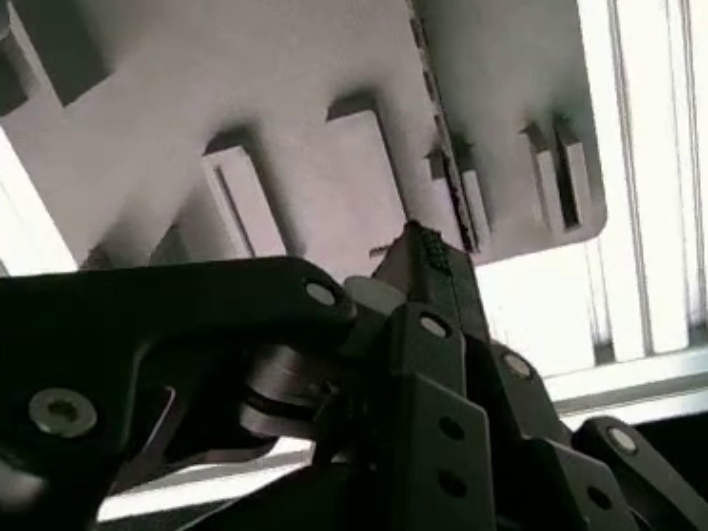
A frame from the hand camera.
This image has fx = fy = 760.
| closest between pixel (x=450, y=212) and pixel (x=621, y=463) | pixel (x=621, y=463) |
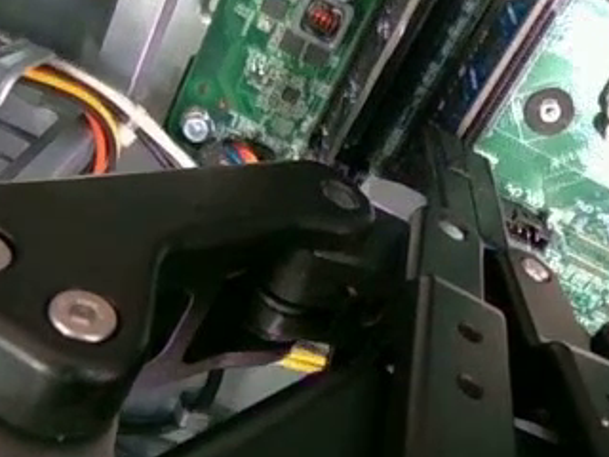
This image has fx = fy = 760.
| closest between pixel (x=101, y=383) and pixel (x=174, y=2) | pixel (x=101, y=383) |
